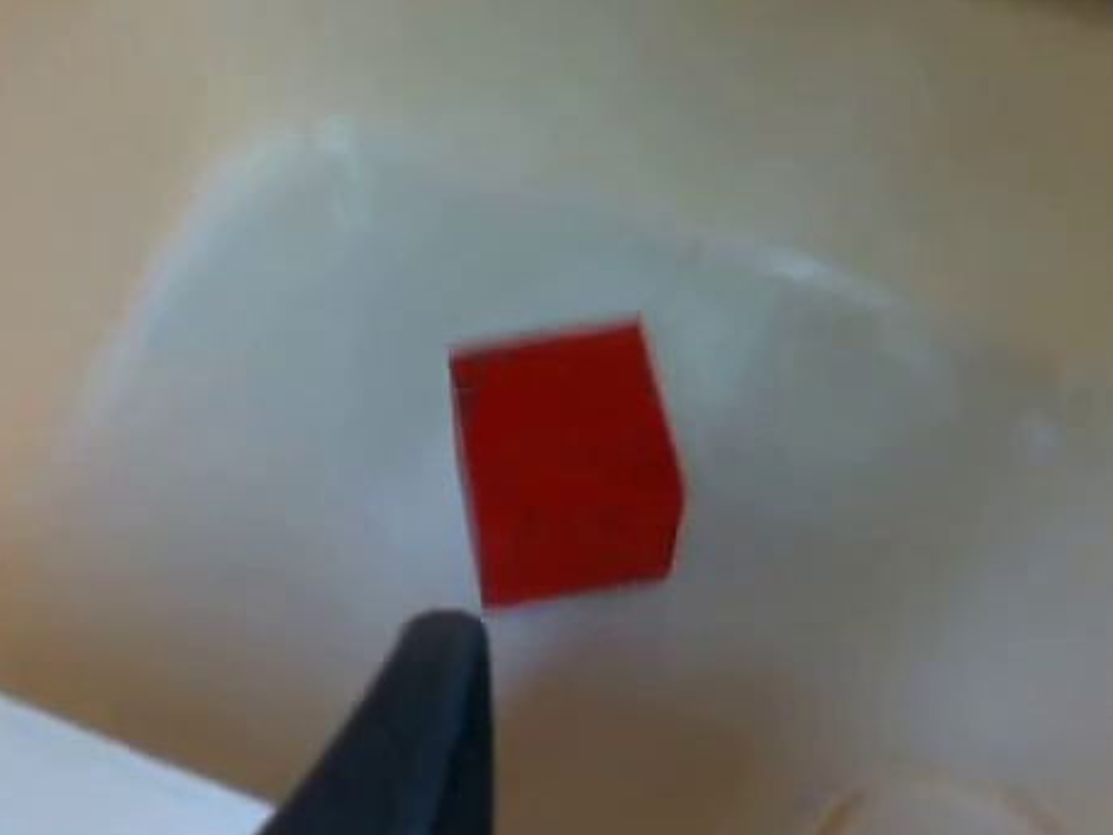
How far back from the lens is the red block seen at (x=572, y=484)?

About 0.346 m

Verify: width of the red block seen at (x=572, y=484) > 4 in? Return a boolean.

False

